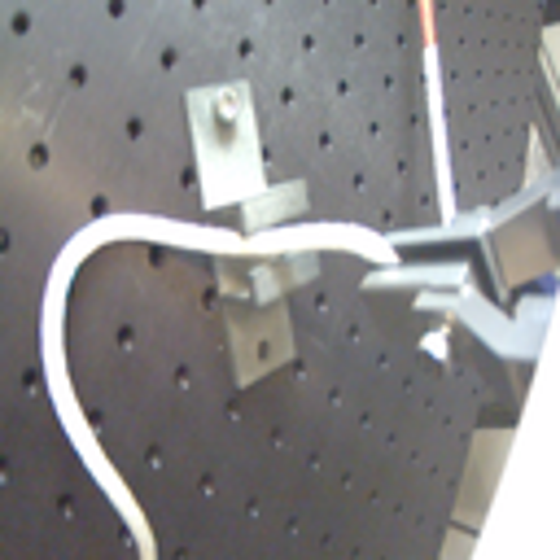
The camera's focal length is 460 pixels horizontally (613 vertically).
I'm trying to figure out if the point at x=527, y=24 or the point at x=404, y=352 is closer to the camera. Which? Tell me briefly. -> the point at x=404, y=352
Work out how far the point at x=269, y=277 is from the camera's viewpoint. Give it in mm. Tell me briefly. -> 153 mm.
is the point at x=492, y=439 nearer to camera compared to the point at x=509, y=67
Answer yes or no. -> No.
Along the viewing direction, how far away is the point at x=387, y=286, in mm? Answer in a sentence. -> The point at x=387, y=286 sits about 124 mm away.
What's the z-distance of the point at x=72, y=479 from the camera, in mm? Tell me briefly. -> Roughly 139 mm.
dist the point at x=527, y=24 to the point at x=72, y=479, in mm? Tell me briefly. -> About 418 mm apart.
Give the 3D distance separating the point at x=492, y=439 and the point at x=269, y=277. Give it in mm. Tell me briefly. -> 1274 mm
